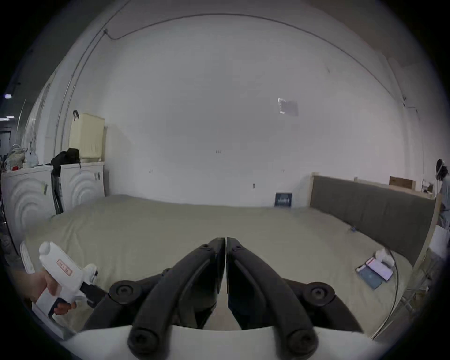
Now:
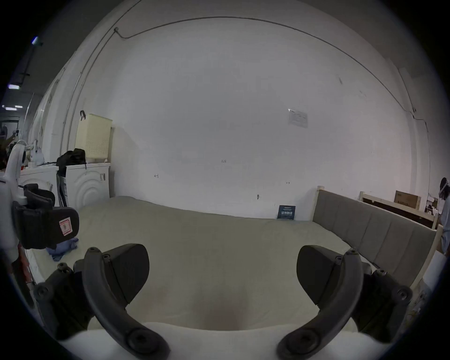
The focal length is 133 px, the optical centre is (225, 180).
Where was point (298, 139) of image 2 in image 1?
[290, 128]
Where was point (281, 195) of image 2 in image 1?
[276, 183]
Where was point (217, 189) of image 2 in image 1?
[213, 180]
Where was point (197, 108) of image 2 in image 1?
[189, 102]
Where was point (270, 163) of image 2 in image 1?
[263, 152]
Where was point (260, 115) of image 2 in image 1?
[251, 106]
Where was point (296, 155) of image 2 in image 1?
[289, 143]
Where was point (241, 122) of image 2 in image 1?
[234, 113]
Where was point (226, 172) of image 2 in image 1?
[220, 163]
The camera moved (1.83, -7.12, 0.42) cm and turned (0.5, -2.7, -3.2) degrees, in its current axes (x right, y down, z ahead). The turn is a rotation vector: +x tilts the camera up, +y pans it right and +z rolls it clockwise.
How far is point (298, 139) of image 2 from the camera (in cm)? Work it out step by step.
Same point in image 1: (290, 128)
Lens distortion: too large to triangulate
Depth ≈ 108.8 cm
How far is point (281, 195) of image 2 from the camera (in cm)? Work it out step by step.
Same point in image 1: (276, 183)
Lens distortion: small
Corrected for the turn = (276, 183) rotated by (-0.5, 2.7, 3.2) degrees = (283, 187)
Shift in y = 187 − 195 = -8 px, too small to triangulate
Depth ≈ 114.6 cm
